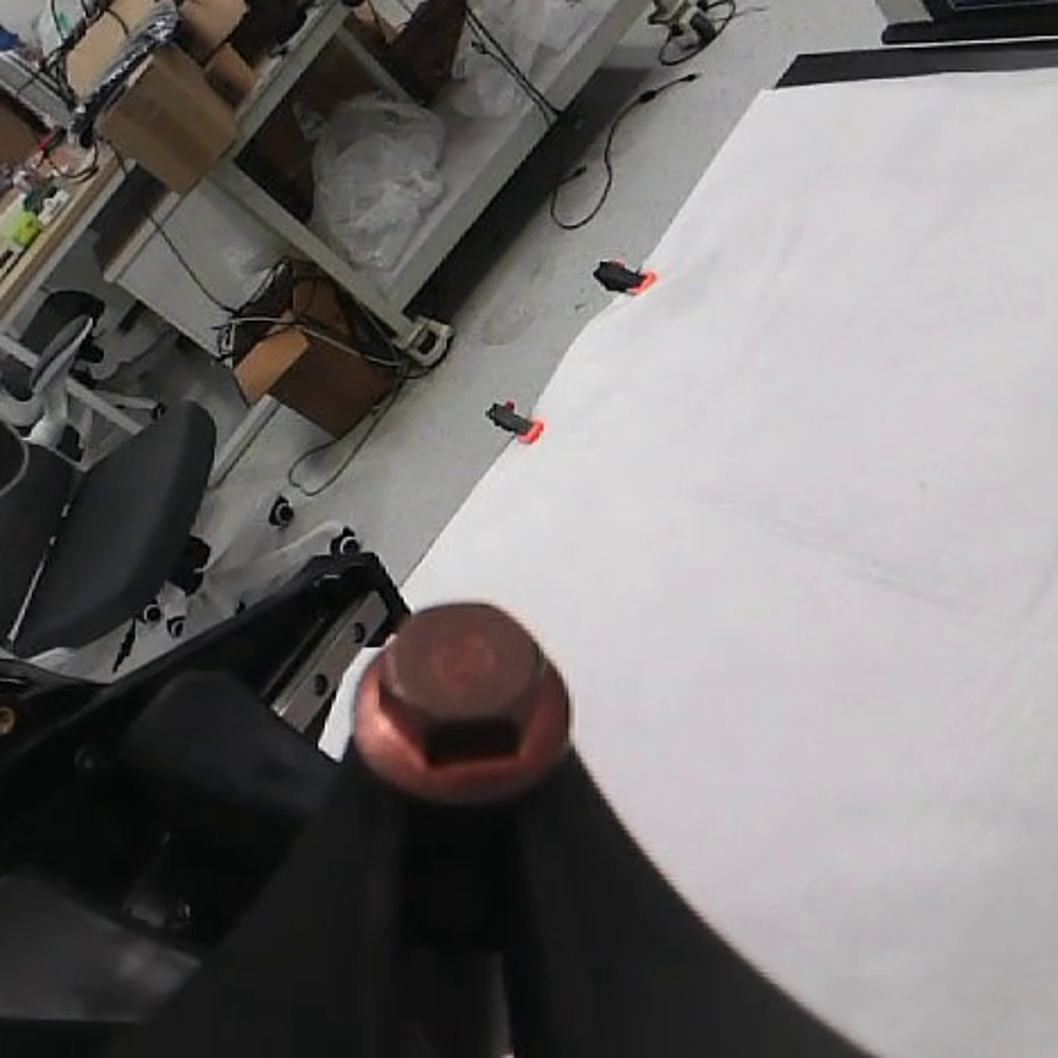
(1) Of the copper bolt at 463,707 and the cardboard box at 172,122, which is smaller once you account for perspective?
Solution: The copper bolt
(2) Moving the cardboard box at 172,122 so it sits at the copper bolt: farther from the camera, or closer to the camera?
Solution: Closer
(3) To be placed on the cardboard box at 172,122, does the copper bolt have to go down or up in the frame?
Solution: Up
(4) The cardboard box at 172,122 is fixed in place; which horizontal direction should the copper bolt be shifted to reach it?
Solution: Left
